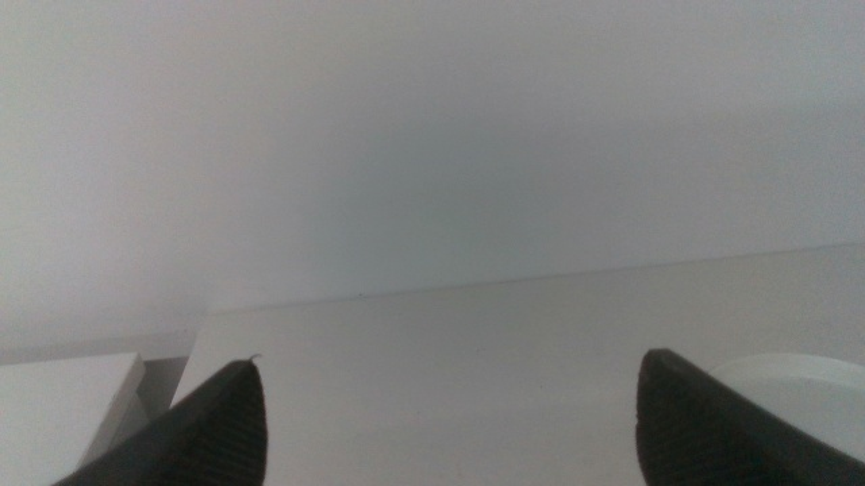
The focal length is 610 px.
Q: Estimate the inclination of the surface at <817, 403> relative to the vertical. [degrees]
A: 87 degrees
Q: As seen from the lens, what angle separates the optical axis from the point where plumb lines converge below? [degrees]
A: 62 degrees
